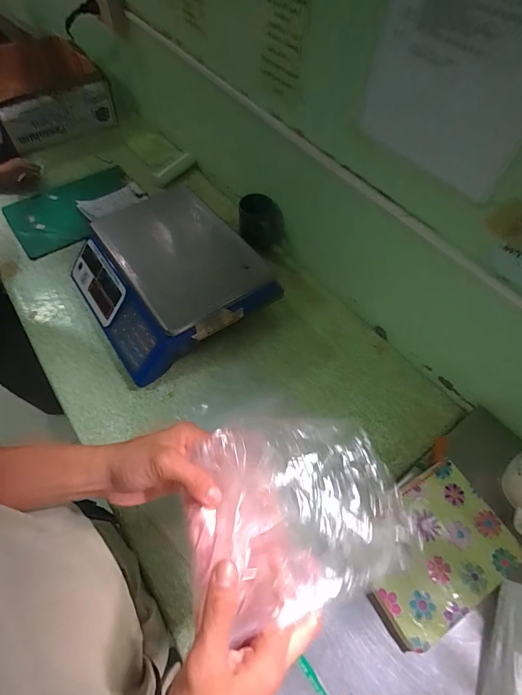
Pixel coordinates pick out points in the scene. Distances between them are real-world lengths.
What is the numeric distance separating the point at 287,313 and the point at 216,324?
7.07 inches

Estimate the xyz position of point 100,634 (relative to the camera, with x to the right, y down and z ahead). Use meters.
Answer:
(-0.142, 0.256, 0.318)

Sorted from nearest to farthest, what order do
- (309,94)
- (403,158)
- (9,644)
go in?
1. (9,644)
2. (403,158)
3. (309,94)

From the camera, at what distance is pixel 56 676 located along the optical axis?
10.36 inches

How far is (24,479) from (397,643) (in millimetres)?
470

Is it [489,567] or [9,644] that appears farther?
[489,567]

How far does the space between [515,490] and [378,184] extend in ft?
1.65

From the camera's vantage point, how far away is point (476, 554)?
468 millimetres

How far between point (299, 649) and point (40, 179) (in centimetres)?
111.5

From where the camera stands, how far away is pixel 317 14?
2.066ft

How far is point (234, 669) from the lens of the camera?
0.823 feet

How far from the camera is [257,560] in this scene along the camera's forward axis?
30.3 centimetres

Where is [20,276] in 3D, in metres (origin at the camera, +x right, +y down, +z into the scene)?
(-0.528, -0.156, 0.784)

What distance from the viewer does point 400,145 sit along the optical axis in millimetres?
513

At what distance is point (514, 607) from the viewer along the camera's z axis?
44.1cm

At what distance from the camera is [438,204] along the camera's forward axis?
521mm

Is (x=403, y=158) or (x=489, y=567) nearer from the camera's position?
(x=489, y=567)

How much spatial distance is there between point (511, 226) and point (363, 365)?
334 mm

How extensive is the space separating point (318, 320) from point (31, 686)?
2.094ft

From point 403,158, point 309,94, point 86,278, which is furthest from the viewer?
point 309,94

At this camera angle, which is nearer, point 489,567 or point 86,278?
point 489,567

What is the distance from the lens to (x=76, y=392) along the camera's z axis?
2.125 feet

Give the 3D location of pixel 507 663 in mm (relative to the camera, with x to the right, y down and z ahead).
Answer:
(286, 368, 415)
